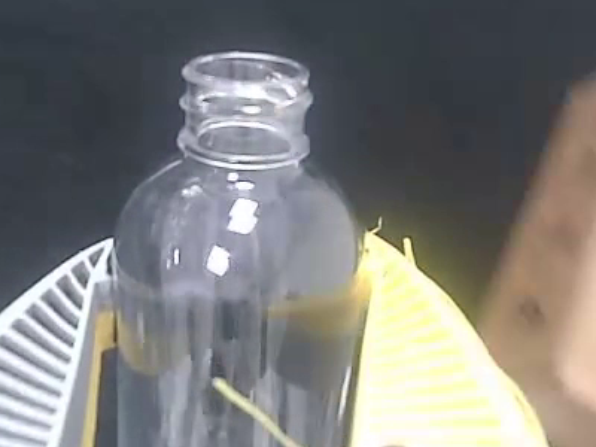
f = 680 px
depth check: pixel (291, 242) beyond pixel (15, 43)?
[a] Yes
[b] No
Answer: b
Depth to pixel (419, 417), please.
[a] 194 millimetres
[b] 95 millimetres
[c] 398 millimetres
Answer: b
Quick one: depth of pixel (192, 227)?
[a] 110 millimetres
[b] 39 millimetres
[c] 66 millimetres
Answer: a
